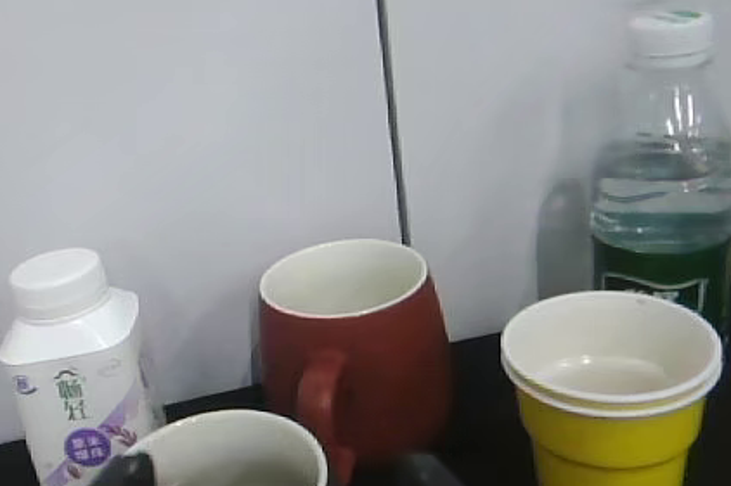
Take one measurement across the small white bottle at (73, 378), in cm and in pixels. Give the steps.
Physical size ≈ 5.5 cm
Opposite edges: (14, 398), (143, 356)
Apparent size = √((143 - 14)² + (398 - 356)²) = 136 px
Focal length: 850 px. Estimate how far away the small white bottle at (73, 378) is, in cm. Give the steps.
Depth = focal length · physical size / apparent size = 850 · 5.5 / 136 = 34.4 cm
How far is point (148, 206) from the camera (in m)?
0.420
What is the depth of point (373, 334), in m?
0.348
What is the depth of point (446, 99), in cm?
41.3
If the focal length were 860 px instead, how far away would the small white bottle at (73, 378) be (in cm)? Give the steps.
Depth = focal length · physical size / apparent size = 860 · 5.5 / 136 = 34.8 cm
